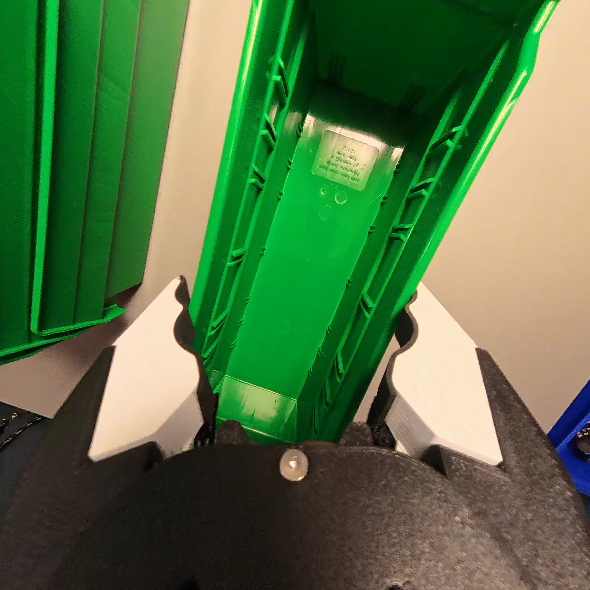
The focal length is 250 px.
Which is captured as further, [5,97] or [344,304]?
[344,304]

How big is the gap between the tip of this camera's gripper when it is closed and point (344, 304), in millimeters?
59

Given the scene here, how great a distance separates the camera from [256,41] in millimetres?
94

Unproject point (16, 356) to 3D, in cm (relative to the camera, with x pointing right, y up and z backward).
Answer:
(-15.0, -3.3, -13.4)

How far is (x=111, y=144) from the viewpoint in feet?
0.479

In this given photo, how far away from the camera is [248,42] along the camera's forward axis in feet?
0.306

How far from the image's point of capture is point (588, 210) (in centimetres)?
18.4

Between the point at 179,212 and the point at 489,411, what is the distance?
0.235m

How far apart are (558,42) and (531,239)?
126 mm

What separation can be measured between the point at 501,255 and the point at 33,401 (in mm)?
497

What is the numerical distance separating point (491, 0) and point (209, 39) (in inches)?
6.93

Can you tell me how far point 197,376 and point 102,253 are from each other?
0.484ft

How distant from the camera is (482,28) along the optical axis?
10.4 cm

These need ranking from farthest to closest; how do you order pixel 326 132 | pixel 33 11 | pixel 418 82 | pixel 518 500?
pixel 326 132 > pixel 418 82 > pixel 33 11 > pixel 518 500

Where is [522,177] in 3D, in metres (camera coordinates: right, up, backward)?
(0.168, 0.087, -0.183)

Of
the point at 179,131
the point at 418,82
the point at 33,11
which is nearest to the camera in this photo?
the point at 33,11

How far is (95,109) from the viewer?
0.130 metres

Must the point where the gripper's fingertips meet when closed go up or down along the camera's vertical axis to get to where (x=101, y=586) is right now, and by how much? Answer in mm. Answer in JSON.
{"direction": "down", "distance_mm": 58}

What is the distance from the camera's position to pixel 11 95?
9.6 centimetres

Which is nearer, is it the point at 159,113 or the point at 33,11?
the point at 33,11

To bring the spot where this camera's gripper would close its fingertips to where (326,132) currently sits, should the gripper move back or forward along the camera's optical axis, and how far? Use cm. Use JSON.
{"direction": "forward", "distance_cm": 1.9}

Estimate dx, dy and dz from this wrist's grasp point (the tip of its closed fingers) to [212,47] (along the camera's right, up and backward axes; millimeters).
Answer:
(-58, 165, -27)

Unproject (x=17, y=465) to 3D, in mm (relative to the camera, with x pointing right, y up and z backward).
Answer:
(-334, -205, -298)

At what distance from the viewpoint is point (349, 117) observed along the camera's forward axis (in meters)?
0.168

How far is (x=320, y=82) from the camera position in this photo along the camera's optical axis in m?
0.165

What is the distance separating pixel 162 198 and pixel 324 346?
186 mm
